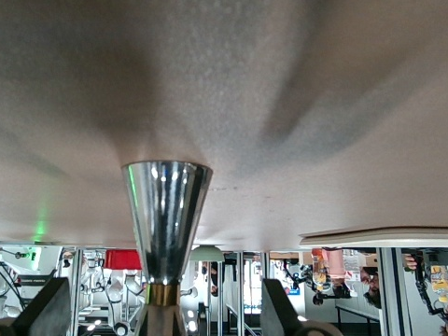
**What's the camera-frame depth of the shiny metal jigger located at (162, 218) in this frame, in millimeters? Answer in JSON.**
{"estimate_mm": 148}

